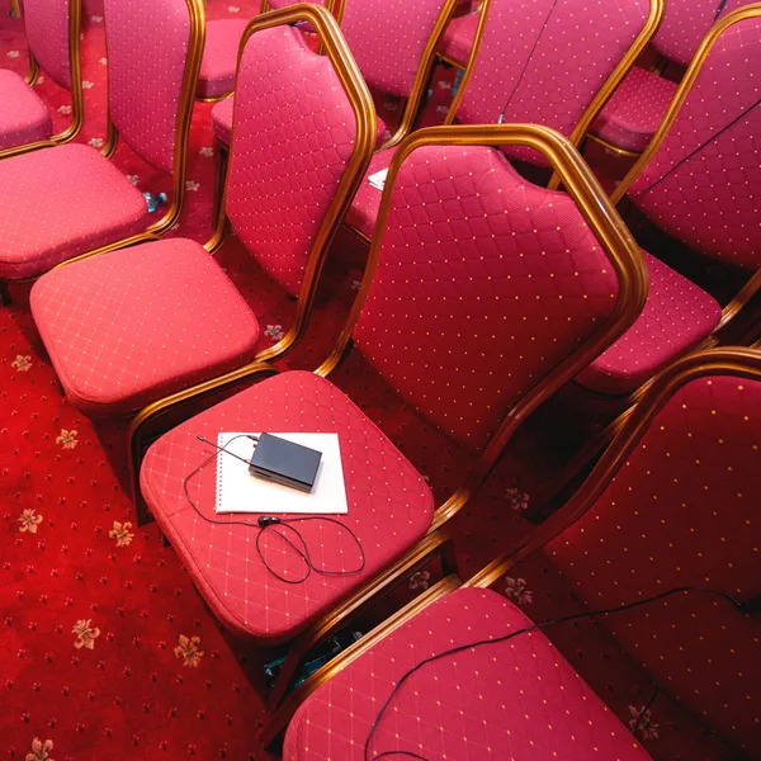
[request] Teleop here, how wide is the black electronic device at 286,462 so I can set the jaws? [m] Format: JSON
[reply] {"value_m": 0.06}
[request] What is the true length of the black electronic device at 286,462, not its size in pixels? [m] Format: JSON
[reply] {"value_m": 0.10}
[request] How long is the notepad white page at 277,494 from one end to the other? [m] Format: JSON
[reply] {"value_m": 0.19}
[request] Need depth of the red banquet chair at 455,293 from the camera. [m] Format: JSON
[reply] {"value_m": 1.32}
